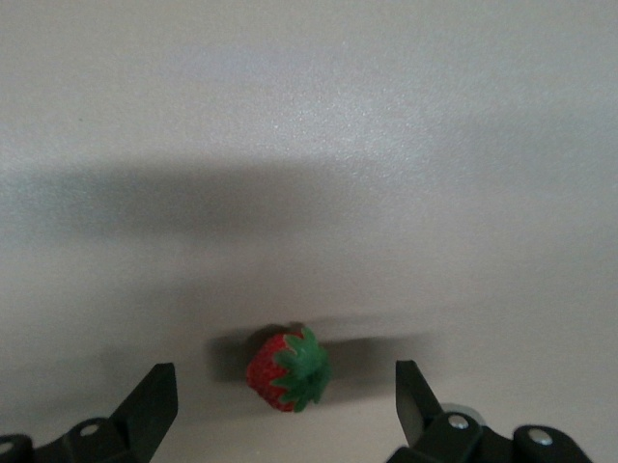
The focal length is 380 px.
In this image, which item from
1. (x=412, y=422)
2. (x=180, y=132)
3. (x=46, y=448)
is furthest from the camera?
(x=180, y=132)

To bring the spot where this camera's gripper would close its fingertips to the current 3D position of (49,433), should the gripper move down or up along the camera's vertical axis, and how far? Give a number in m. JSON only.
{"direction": "down", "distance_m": 0.029}

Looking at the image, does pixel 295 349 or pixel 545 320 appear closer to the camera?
pixel 295 349

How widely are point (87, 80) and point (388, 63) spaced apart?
11.6 centimetres

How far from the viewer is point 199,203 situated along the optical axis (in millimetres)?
151

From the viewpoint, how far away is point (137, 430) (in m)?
0.116

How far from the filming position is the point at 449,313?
6.63 inches

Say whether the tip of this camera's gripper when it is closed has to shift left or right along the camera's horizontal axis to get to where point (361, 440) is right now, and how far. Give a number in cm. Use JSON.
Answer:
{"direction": "right", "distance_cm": 3.5}

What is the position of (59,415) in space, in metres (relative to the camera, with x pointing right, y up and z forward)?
(-0.110, -0.080, 0.162)

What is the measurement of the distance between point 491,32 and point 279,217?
0.372ft

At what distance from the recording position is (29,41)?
13.6cm

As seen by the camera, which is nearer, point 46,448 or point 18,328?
point 46,448

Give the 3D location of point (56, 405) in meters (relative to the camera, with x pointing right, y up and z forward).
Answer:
(-0.111, -0.075, 0.161)

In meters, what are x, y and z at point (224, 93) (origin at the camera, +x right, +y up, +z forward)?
(-0.034, 0.054, 0.145)

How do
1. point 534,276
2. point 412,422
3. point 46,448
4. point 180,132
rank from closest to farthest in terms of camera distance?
point 46,448 < point 412,422 < point 180,132 < point 534,276

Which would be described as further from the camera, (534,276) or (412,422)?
(534,276)

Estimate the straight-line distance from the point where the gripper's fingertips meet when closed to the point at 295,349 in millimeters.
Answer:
25

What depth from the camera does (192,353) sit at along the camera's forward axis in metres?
0.162

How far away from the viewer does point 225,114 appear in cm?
14.6

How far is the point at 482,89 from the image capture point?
152 millimetres

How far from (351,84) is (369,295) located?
0.290 ft

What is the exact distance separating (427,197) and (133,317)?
134mm

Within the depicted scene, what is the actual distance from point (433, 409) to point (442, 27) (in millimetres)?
140

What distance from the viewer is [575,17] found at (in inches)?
5.89

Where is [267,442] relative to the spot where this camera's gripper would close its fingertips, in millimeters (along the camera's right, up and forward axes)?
(-9, -38, 9)

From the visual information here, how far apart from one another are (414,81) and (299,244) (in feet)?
0.265

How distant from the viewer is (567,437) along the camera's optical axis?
3.74 inches
